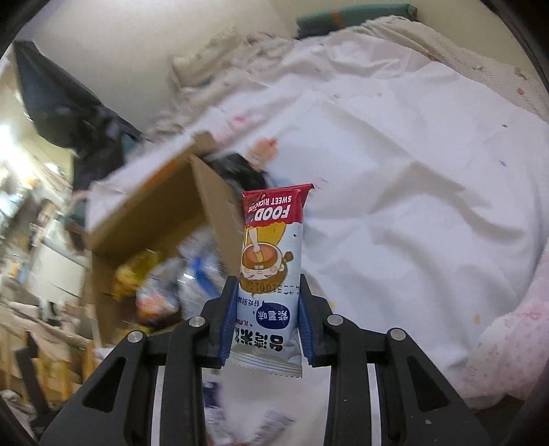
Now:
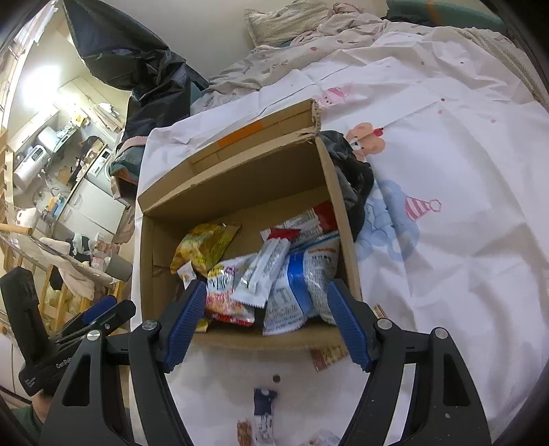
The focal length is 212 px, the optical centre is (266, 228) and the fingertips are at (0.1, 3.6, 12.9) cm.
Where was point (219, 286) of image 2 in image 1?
[148, 292]
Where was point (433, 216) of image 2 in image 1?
[321, 193]
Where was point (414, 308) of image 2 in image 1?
[316, 274]
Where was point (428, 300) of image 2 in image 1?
[328, 263]
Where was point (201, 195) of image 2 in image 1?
[129, 227]
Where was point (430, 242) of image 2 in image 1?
[321, 215]
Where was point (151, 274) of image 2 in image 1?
[100, 301]
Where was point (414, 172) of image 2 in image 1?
[302, 164]
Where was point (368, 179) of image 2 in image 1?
[262, 182]
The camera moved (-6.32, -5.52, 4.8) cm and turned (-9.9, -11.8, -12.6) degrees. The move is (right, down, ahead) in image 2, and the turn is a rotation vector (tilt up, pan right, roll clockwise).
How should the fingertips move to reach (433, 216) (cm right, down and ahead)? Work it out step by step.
Same point in image 1: (321, 193)
Lens distortion: too large to triangulate
Depth by eye ≈ 20.0 cm
Right of the camera ≈ 20.7 cm
Down from the camera ≈ -1.5 cm
From the fingertips = (right, down, depth) − fingertips = (20.7, -1.5, 20.0) − (0.1, 3.6, 12.9) = (20.6, -5.1, 7.1) cm
Would the fingertips close on that exact spot? no
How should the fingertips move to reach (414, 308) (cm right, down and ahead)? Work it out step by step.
Same point in image 1: (316, 274)
Lens distortion: too large to triangulate
Depth by eye ≈ 17.0 cm
Right of the camera ≈ 15.7 cm
Down from the camera ≈ 8.5 cm
From the fingertips = (right, down, depth) − fingertips = (15.7, 8.5, 17.0) − (0.1, 3.6, 12.9) = (15.6, 4.9, 4.1) cm
Would the fingertips close on that exact spot? no
